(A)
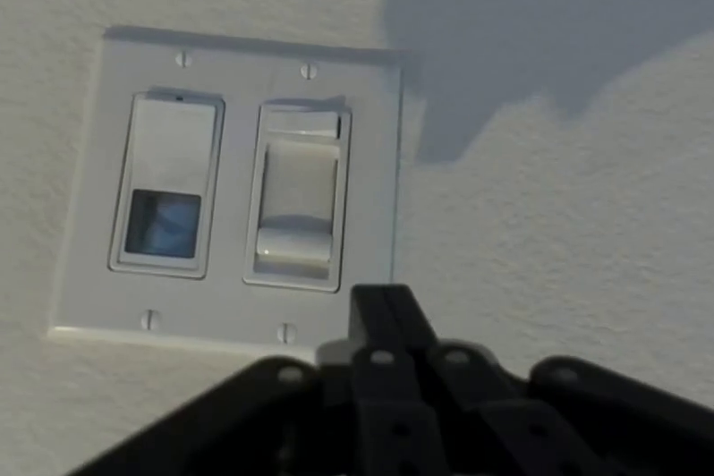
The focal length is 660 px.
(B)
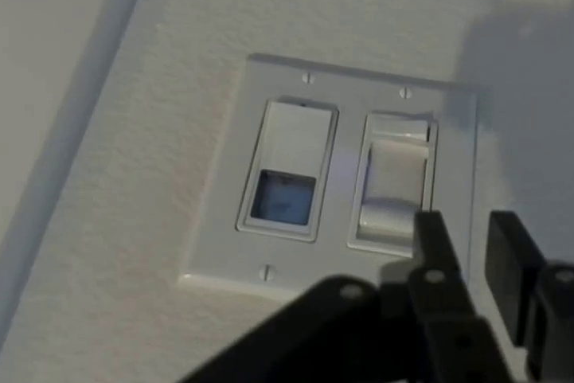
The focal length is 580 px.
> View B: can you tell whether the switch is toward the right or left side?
right
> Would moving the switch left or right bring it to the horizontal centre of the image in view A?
right
